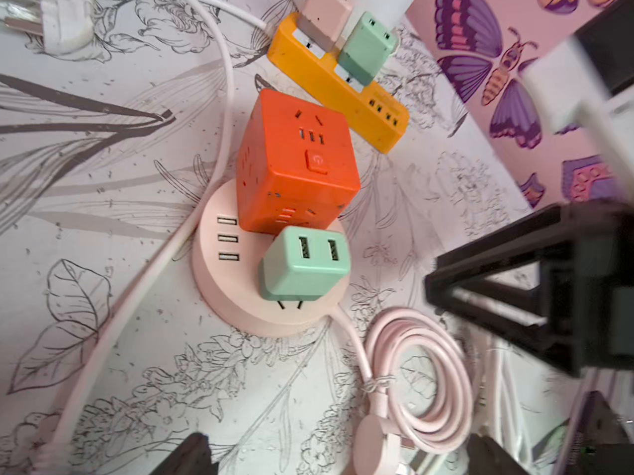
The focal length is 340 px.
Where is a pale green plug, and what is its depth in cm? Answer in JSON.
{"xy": [307, 262], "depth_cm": 17.8}
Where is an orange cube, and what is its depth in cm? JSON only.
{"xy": [297, 171], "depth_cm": 18.3}
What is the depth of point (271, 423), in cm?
21.0
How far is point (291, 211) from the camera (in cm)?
20.4
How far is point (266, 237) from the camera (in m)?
0.223
